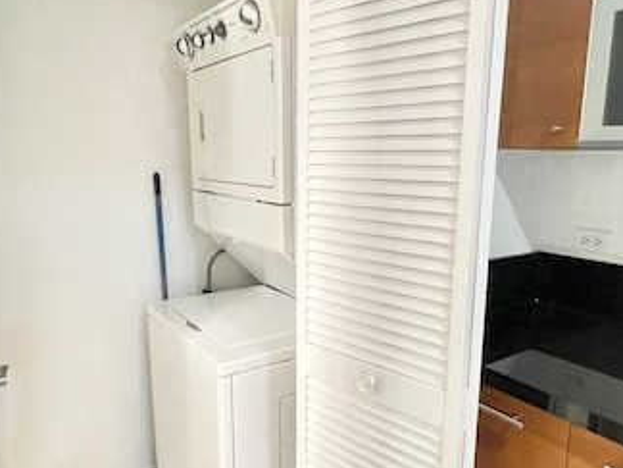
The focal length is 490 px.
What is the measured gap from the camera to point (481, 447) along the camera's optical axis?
1330 millimetres

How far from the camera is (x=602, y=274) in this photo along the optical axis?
5.39ft

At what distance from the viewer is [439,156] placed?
3.25ft

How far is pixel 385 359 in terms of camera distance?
1.13 meters

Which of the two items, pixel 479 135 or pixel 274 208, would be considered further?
pixel 274 208

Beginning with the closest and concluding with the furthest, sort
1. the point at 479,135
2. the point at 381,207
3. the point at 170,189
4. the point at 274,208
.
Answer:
the point at 479,135 → the point at 381,207 → the point at 274,208 → the point at 170,189

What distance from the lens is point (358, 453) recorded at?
1.22 m

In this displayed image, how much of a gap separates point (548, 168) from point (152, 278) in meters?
1.71

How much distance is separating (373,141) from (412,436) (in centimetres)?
67

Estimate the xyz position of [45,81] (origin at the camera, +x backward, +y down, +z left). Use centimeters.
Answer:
(-192, -57, 101)

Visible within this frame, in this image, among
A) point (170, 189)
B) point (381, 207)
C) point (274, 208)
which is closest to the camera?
point (381, 207)

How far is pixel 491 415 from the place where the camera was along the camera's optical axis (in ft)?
4.21

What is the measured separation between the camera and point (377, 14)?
1.07 metres

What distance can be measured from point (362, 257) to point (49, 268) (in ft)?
4.77

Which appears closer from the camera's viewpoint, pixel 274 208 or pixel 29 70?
pixel 274 208

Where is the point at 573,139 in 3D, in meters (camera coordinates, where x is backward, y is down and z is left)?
(-1.34, -0.26, -0.73)

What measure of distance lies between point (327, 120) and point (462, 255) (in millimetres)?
476

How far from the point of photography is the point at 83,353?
2.10 meters

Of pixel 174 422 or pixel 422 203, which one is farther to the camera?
pixel 174 422

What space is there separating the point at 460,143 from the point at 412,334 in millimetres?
417

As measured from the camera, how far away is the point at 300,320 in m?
1.32

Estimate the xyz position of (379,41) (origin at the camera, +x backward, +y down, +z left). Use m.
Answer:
(-1.07, -0.41, -0.15)

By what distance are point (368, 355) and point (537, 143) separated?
820 millimetres
